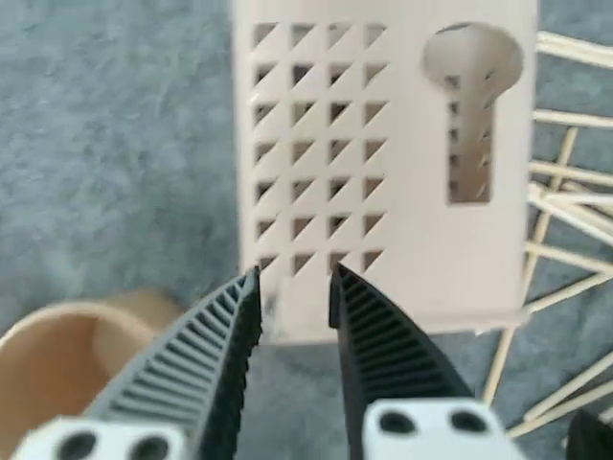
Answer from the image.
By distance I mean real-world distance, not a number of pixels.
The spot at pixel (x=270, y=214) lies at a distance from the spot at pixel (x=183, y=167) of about 73 mm.
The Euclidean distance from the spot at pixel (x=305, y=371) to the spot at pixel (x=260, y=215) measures 105 mm.
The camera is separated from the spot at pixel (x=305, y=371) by 244 mm.
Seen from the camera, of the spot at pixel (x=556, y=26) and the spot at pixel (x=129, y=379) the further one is the spot at pixel (x=556, y=26).
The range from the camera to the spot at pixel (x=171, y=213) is 234 mm.
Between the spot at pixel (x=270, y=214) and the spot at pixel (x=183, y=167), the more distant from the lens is the spot at pixel (x=183, y=167).
